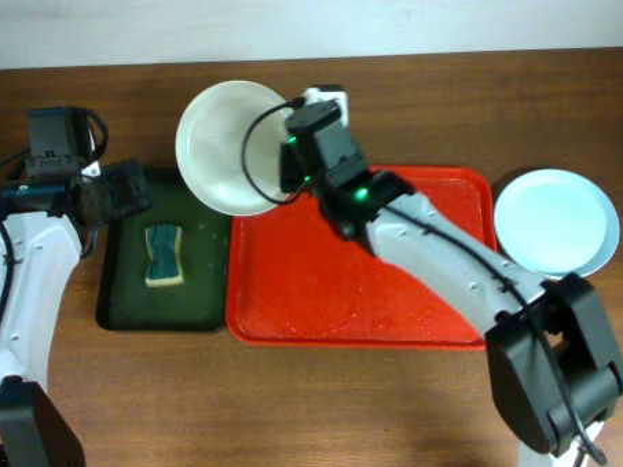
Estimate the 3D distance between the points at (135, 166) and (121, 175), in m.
0.032
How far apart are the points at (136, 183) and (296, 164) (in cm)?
19.9
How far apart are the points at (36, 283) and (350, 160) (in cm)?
32.8
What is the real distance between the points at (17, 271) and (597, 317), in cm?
45.8
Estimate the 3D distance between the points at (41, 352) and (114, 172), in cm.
31.7
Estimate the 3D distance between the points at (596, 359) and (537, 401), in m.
0.060
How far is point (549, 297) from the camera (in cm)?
49.2
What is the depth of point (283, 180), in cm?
78.2
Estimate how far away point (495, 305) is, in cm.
49.0
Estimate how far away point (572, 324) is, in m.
0.513
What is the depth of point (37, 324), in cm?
48.9
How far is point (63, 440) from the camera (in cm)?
46.4
